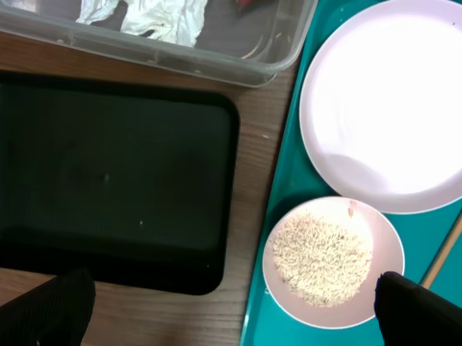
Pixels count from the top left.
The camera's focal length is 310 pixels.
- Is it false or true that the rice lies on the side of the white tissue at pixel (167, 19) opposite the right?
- false
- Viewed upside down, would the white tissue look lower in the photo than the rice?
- yes
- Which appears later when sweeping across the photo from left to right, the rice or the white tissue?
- the rice
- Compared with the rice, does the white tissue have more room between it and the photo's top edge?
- no
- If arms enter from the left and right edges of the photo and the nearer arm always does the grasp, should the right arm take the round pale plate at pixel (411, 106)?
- yes
